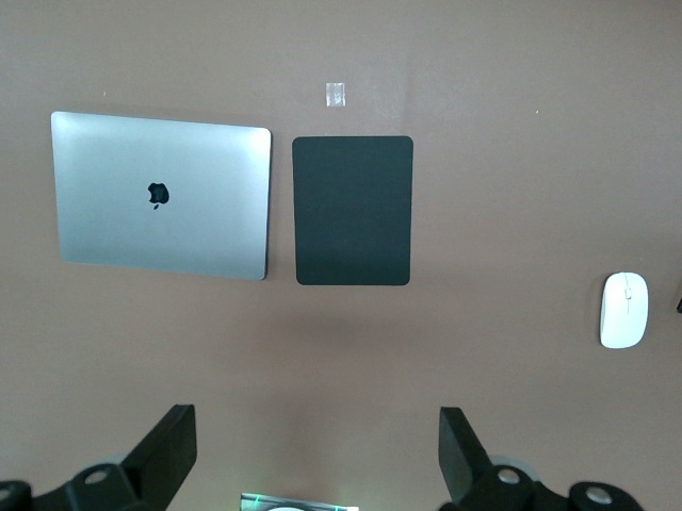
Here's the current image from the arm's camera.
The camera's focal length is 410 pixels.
Query: Before I do anything, I need to know how wide the silver laptop at <157, 194> is.
(A) 2.6 in (B) 8.3 in (C) 4.6 in (D) 1.5 in
Result: B
Query: Before I do anything, I need to know how wide the white mouse at <626, 293> is.
(A) 1.1 in (B) 2.4 in
Result: B
Query: What is the longest measurement of the silver laptop at <157, 194>?
(A) 7.2 in (B) 12.0 in
Result: B
